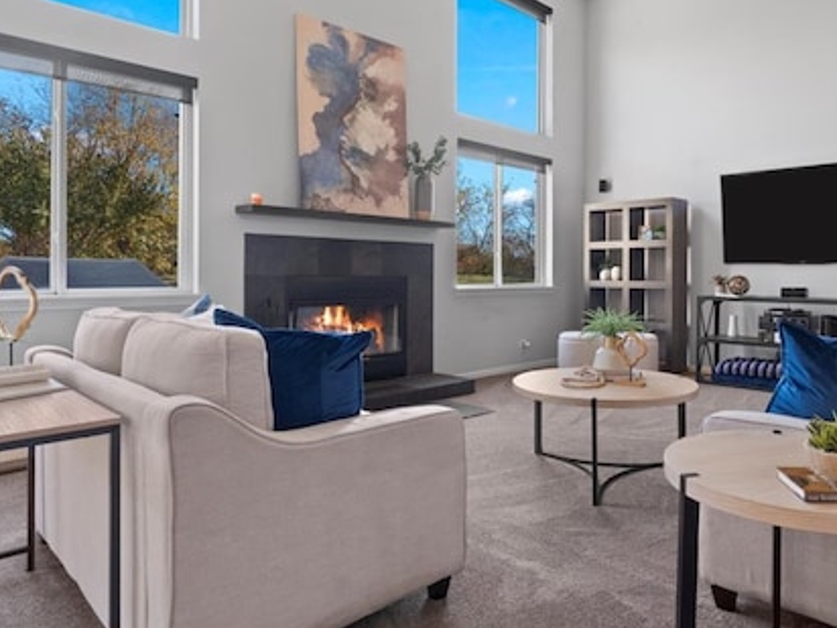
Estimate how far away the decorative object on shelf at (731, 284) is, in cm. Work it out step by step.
Edge pixels: (712, 285), (750, 284)
Physical span ≈ 34.8 cm
Span in pixels = sqrt((750 - 712)^2 + (285 - 284)^2) = 38 px
Focal length ≈ 670 px
Distance = focal length * physical span / span in pixels = 670 * 34.8 / 38 = 613.6 cm
